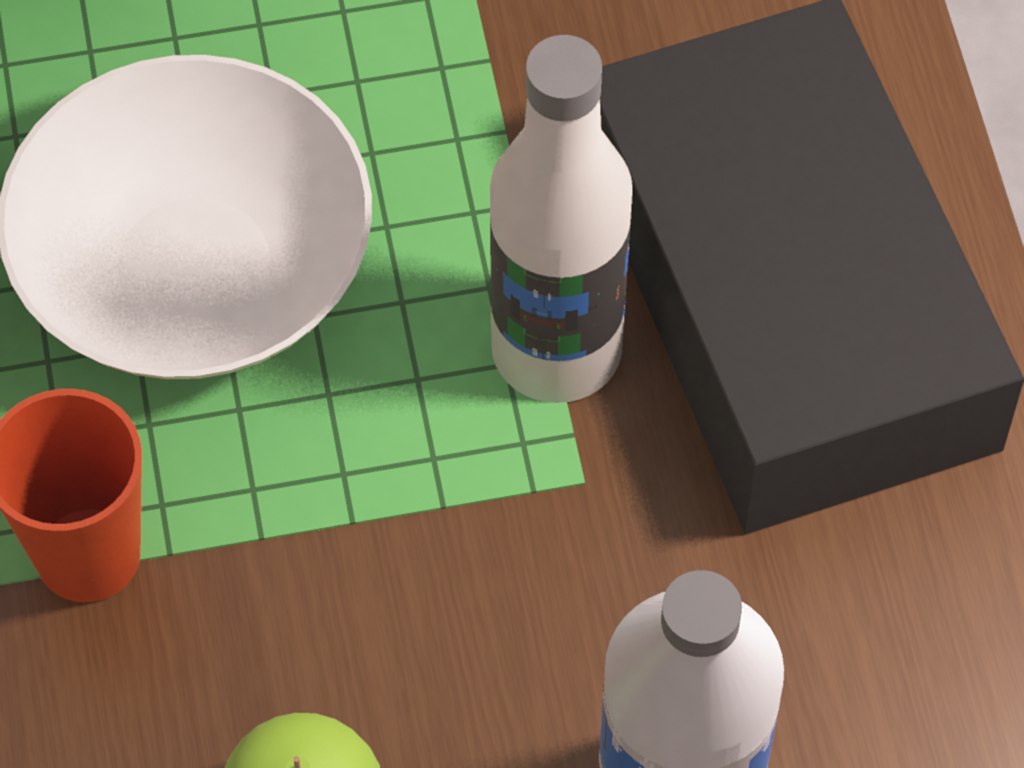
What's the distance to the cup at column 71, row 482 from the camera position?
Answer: Around 145 centimeters
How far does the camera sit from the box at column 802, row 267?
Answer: Around 146 centimeters
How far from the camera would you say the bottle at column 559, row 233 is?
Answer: Around 138 centimeters
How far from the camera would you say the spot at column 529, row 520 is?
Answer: Around 148 centimeters
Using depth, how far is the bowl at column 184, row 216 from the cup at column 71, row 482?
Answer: Around 16 centimeters
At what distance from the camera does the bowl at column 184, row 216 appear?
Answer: Around 154 centimeters
